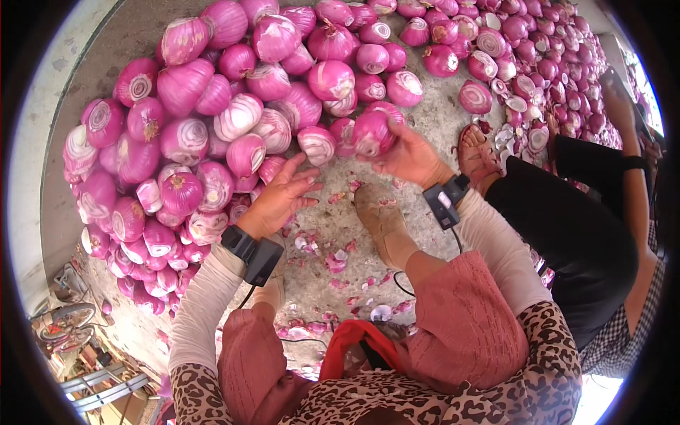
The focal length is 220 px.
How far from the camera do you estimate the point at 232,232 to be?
0.276m

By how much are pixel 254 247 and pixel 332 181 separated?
25.1 cm

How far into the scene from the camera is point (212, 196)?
1.041ft

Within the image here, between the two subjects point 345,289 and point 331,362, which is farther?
point 345,289

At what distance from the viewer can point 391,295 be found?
23.19 inches

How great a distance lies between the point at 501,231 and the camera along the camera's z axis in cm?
26.7

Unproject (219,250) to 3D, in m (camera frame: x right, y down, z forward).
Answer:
(-0.174, 0.062, 0.271)

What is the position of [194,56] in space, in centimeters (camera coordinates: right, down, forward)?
(-19.2, -19.8, 18.4)

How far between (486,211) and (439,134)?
0.260 meters

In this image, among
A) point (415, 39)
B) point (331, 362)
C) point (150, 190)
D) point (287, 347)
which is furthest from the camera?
point (287, 347)

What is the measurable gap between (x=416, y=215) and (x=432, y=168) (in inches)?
8.68

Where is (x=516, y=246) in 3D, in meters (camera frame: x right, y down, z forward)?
(0.268, 0.061, 0.250)

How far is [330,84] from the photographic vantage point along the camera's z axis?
0.311 m

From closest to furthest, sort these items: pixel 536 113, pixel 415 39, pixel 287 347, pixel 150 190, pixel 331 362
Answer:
pixel 150 190 → pixel 331 362 → pixel 415 39 → pixel 536 113 → pixel 287 347

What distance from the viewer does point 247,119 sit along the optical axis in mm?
298

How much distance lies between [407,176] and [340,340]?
324 mm

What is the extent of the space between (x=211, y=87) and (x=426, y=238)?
1.877 ft

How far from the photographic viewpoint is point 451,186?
1.035 ft

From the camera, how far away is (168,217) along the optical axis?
1.017 feet

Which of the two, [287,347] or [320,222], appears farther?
[287,347]

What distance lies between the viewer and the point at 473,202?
0.295 metres

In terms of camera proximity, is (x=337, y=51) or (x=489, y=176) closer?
(x=337, y=51)

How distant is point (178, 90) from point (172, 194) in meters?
0.149
